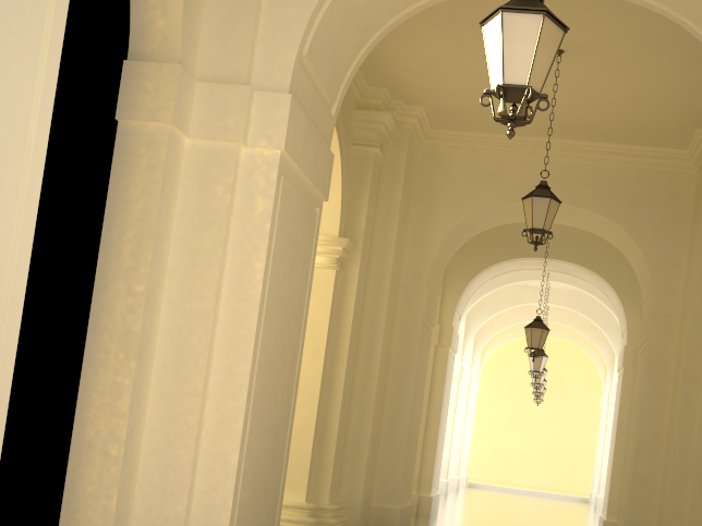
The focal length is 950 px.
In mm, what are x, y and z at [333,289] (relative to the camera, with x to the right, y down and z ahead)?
(-250, 382, 13672)

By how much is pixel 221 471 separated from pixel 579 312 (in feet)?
74.7

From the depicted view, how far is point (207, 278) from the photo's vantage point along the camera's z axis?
714cm

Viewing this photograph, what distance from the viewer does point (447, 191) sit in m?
15.8

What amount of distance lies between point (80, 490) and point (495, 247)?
565 inches

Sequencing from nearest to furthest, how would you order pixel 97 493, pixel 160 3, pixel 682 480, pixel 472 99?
pixel 97 493
pixel 160 3
pixel 682 480
pixel 472 99

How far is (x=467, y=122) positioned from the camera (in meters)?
15.3

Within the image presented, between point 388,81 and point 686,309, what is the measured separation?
554cm

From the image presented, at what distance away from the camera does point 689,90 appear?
502 inches

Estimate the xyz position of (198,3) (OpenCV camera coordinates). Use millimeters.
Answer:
(-1106, -1884, 7444)

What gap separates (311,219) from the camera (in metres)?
8.32

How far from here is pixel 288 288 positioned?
7821mm

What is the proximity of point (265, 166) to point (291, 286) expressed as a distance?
1.09 meters

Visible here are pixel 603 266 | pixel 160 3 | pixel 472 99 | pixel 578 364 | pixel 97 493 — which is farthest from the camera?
pixel 578 364

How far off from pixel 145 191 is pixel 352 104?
752 cm

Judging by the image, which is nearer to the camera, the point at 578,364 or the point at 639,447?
the point at 639,447

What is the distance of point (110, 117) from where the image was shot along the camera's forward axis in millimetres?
7065

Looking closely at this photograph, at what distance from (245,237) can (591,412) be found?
116 feet

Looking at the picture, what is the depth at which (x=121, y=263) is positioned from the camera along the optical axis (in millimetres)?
6966

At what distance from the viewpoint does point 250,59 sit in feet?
24.3

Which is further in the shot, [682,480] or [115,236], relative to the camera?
[682,480]

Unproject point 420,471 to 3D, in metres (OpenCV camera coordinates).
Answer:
(1.43, 4.31, 19.42)

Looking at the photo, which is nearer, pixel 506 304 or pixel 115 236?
pixel 115 236
